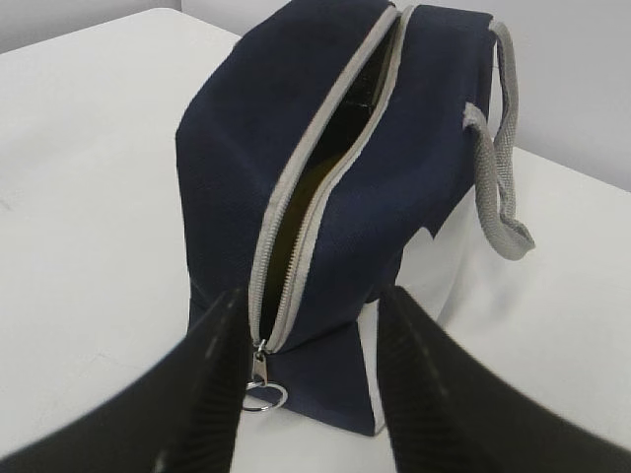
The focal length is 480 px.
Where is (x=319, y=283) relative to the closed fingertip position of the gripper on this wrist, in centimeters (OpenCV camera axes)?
(0.2, 0.3, 8.8)

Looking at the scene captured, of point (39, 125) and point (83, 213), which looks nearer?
point (83, 213)

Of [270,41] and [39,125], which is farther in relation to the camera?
[39,125]

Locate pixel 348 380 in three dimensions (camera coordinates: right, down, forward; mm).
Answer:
(17, 92, 274)

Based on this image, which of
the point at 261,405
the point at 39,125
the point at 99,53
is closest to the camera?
the point at 261,405

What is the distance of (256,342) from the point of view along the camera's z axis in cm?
23.6

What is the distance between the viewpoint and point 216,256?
220mm

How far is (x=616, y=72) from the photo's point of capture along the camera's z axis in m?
0.481

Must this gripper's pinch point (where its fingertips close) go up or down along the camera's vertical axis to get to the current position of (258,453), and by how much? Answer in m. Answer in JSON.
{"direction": "down", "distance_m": 0.118}

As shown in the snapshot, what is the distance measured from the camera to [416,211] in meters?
0.202

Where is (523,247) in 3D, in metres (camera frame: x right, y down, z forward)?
(0.118, 0.017, 0.280)

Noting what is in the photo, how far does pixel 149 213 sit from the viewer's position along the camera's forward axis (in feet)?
1.494

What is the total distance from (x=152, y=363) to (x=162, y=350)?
0.011m

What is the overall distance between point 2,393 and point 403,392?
0.327 m

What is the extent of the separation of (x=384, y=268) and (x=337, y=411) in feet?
0.384

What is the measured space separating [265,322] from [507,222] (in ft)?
0.560

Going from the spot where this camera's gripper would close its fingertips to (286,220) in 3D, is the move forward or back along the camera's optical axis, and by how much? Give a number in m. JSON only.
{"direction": "forward", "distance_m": 0.086}

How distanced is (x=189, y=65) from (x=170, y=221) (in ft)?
1.096

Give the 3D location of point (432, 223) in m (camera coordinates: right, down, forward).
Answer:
(0.064, 0.003, 0.272)

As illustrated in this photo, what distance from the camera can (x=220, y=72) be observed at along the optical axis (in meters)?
0.222

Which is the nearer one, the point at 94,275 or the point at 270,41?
the point at 270,41

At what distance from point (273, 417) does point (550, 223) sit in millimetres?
320

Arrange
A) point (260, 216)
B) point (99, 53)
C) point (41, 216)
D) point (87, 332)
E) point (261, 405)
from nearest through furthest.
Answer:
point (260, 216) < point (261, 405) < point (87, 332) < point (41, 216) < point (99, 53)

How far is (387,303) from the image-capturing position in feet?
0.352

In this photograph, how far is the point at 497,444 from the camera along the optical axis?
60 mm

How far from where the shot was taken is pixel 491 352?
0.357 m

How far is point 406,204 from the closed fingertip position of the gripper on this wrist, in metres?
0.094
